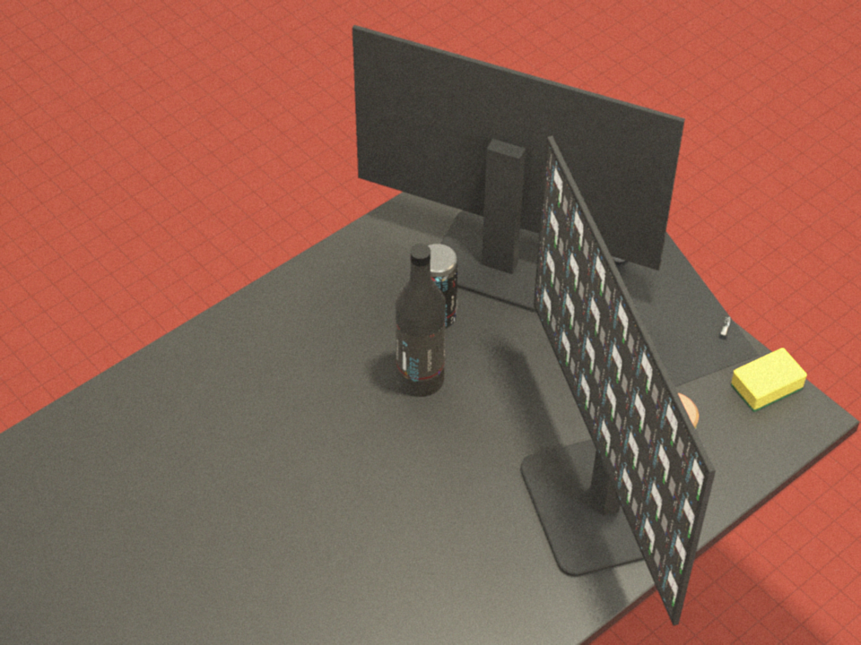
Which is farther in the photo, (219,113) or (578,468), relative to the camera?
(219,113)

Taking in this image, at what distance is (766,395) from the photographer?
2.578 metres

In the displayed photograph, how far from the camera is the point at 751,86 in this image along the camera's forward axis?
4166mm

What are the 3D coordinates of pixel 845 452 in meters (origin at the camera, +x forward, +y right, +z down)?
(3.448, 0.862, 0.271)

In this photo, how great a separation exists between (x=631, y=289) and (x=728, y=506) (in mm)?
443

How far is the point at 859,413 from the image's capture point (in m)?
3.514

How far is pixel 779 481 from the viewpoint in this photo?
251.5cm

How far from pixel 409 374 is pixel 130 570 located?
0.518 m

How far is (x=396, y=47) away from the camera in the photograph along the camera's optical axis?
8.293ft

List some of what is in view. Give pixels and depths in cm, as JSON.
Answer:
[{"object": "monitor", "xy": [614, 412], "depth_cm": 225.0}, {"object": "bottle", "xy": [420, 329], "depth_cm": 248.5}]

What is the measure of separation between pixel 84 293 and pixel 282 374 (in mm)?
1212

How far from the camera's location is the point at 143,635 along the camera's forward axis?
2342mm

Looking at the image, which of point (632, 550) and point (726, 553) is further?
point (726, 553)

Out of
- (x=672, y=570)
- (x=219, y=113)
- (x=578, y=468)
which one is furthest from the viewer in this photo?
(x=219, y=113)

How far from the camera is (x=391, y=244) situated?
9.261 feet

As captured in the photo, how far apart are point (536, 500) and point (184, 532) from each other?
1.723ft

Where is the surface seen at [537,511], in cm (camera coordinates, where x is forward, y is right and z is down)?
(246.9, 16.0, 28.1)

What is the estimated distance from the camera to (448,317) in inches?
105.68
